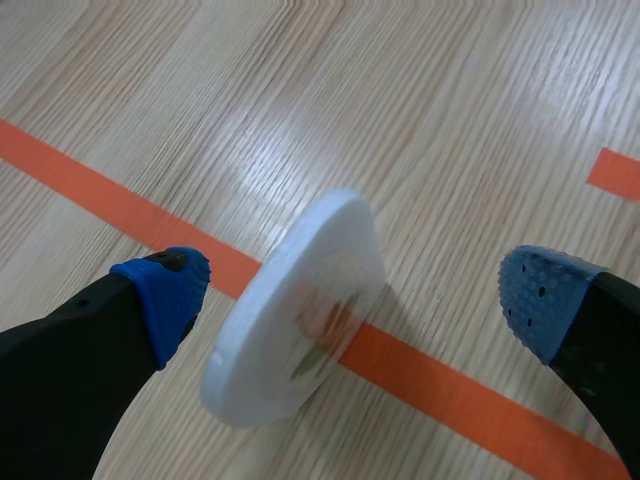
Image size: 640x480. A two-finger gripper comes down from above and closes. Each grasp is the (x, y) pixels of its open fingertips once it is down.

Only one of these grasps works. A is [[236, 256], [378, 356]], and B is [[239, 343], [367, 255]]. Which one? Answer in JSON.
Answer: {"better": "A", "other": "too_narrow"}

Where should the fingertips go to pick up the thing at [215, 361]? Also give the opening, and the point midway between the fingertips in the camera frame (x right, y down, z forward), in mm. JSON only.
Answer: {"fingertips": [[203, 441], [396, 203]], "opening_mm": 89, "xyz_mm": [-6, 21, 115]}

